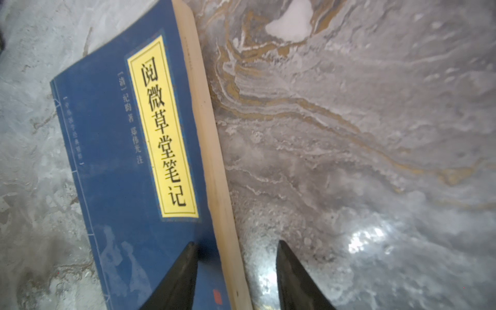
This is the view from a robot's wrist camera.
Can you work out the 3D position of the yellow title label relative to the camera? Please use x right, y forward, z up and give the numbers in inches.
(-2.0, 3.8, 1.8)
What is the position of the book relative to the gripper's fingertip point, as x, y, z in inches with camera axes x right, y forward, z up?
(-2.6, 0.5, 3.3)
